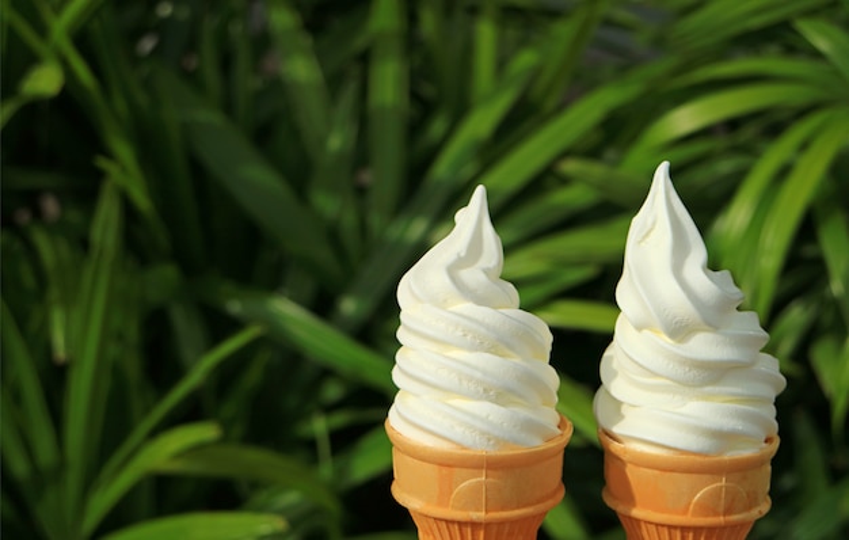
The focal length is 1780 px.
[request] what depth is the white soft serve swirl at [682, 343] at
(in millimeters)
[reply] approximately 524 millimeters
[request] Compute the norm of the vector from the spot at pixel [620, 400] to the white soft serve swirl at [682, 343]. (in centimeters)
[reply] approximately 2.5 centimeters
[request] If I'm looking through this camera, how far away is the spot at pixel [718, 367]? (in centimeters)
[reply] approximately 51.7 centimeters
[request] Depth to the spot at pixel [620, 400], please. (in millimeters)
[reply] approximately 526 millimeters
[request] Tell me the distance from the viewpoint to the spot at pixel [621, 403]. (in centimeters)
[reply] approximately 52.9 centimeters
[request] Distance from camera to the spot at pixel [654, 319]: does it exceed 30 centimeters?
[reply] yes
